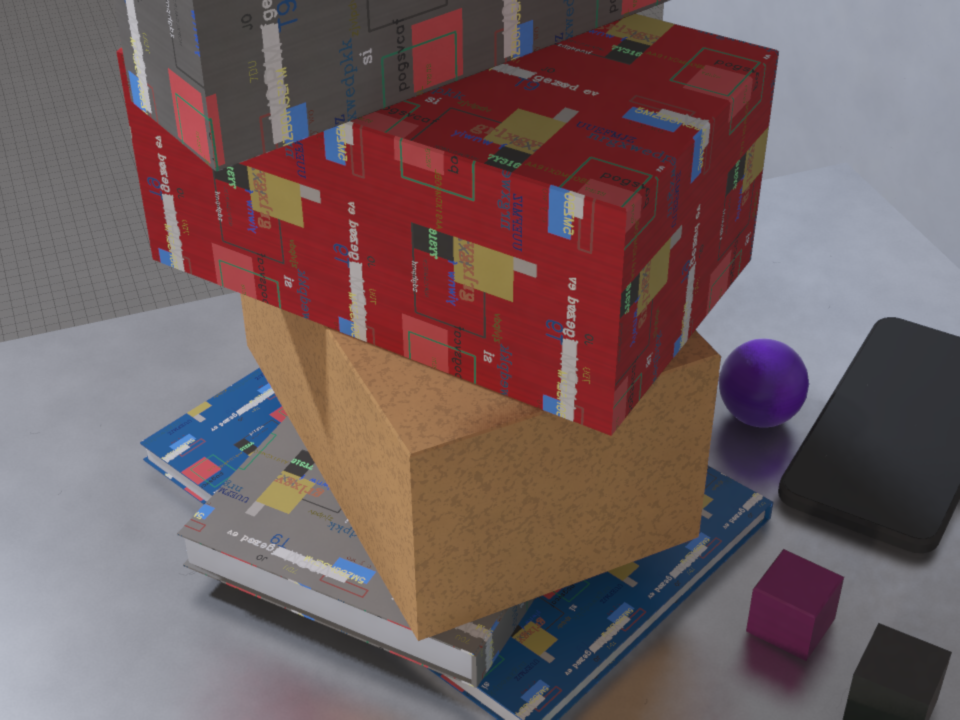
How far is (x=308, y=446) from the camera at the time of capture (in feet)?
2.017

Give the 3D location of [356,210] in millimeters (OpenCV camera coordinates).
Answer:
(-41, -49, 491)

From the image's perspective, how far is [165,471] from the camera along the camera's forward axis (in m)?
0.651

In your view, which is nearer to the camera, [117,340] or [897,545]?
[897,545]

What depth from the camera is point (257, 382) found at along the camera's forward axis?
2.240 ft

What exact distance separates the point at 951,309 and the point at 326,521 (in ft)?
1.131

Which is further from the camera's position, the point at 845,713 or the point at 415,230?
the point at 845,713

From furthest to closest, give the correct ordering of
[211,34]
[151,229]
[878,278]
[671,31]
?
[878,278] > [151,229] > [671,31] > [211,34]

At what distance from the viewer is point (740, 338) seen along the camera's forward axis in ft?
2.375

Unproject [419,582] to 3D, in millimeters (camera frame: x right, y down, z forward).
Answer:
(-21, 78, 520)

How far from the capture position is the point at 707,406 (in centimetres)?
53.4

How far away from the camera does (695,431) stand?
539 mm

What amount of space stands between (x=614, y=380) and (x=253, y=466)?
0.198 meters

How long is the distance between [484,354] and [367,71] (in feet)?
0.331

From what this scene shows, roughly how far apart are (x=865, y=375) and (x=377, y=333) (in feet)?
0.896

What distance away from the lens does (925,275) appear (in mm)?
764

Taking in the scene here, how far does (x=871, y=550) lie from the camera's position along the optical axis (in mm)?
614
